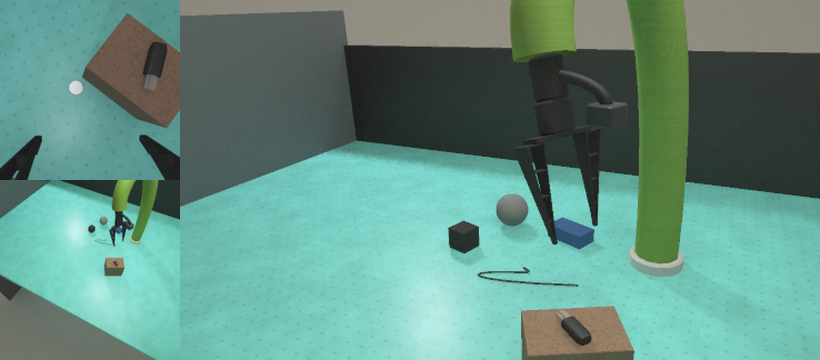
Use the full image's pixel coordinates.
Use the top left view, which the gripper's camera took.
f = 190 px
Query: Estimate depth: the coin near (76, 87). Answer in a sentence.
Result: Looking through the camera, the coin near (76, 87) is about 11.8 in away.
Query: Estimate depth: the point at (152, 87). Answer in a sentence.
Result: Looking through the camera, the point at (152, 87) is about 7.9 in away.
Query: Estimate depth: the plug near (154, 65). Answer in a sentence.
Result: Looking through the camera, the plug near (154, 65) is about 7.9 in away.
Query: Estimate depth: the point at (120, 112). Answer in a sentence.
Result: Looking through the camera, the point at (120, 112) is about 12.1 in away.
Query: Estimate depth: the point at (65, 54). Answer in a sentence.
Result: Looking through the camera, the point at (65, 54) is about 11.9 in away.
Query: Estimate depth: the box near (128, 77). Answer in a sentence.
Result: Looking through the camera, the box near (128, 77) is about 8.3 in away.
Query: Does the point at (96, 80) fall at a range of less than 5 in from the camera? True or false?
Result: false
